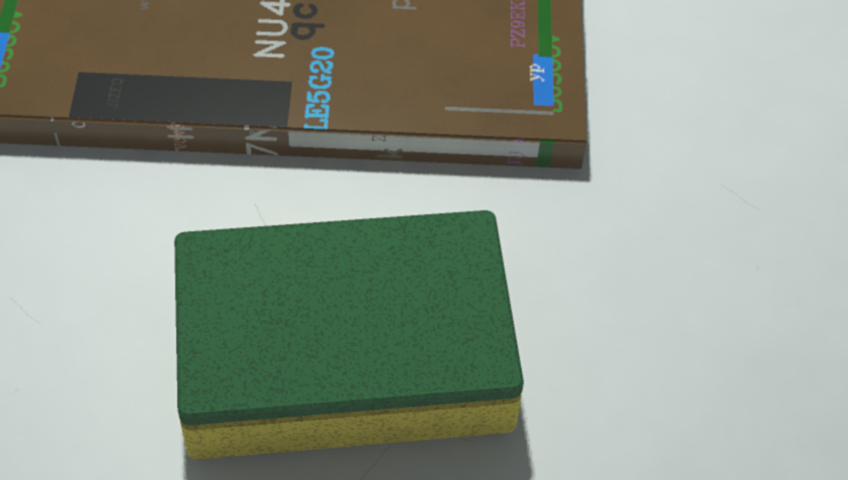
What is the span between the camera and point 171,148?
48.1 centimetres

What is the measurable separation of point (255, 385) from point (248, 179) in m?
0.10

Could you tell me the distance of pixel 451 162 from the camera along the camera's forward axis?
482 millimetres

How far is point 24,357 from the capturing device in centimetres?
43.7

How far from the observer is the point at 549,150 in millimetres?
475

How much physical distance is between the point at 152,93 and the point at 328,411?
0.14 meters

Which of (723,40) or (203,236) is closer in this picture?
(203,236)

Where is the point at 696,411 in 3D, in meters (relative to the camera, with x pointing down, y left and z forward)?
(0.050, -0.080, 0.433)

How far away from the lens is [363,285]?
0.42 m

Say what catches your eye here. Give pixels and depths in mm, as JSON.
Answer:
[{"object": "sponge", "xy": [344, 334], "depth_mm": 412}]

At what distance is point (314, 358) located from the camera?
40.8 cm

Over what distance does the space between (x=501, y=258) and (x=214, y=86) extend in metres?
0.12

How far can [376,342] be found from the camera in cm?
41.1

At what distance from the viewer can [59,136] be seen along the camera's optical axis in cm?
47.7

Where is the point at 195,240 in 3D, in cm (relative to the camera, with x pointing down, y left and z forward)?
(0.0, 6.6, 42.9)

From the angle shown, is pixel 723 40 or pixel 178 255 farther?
pixel 723 40

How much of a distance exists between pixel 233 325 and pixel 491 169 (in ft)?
0.37

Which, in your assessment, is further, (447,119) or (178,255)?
(447,119)
